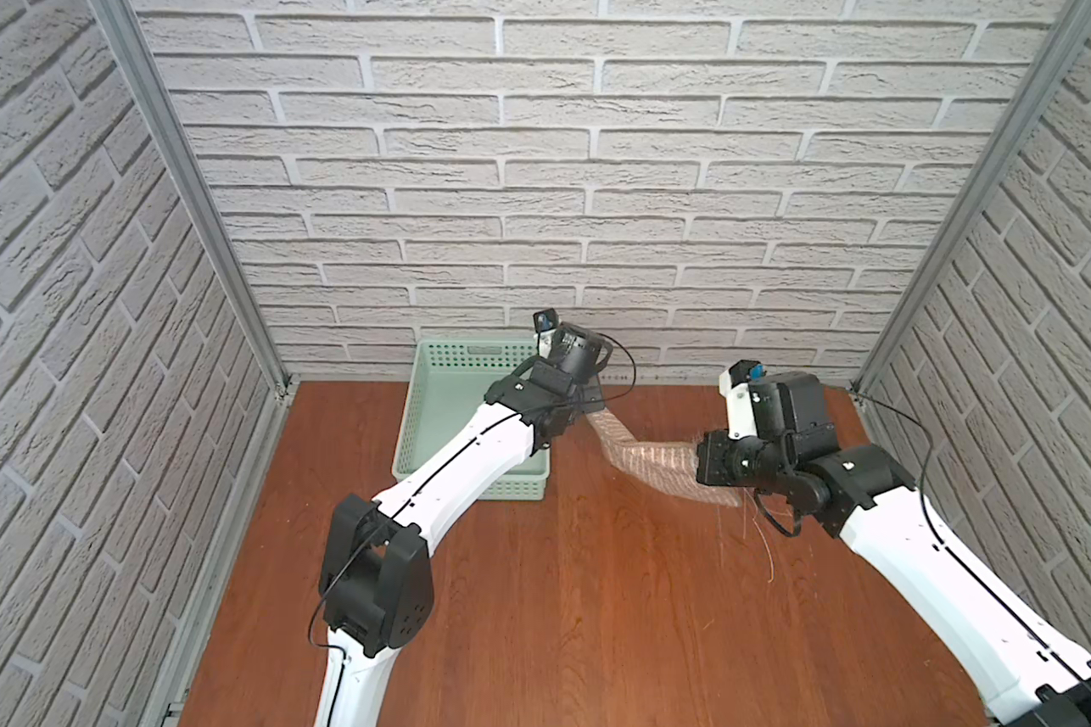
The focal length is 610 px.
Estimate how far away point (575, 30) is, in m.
0.788
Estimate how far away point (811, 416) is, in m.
0.589
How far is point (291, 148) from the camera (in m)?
0.912
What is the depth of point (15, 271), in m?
0.630
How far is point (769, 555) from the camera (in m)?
0.991
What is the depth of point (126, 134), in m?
0.813
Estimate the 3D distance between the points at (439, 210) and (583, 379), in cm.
44.8
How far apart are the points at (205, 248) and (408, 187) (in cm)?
35.2
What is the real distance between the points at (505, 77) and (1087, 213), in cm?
76.0
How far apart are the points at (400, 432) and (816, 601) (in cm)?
71.7
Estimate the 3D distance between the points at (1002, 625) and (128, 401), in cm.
97.0
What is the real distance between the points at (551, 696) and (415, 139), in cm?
82.2
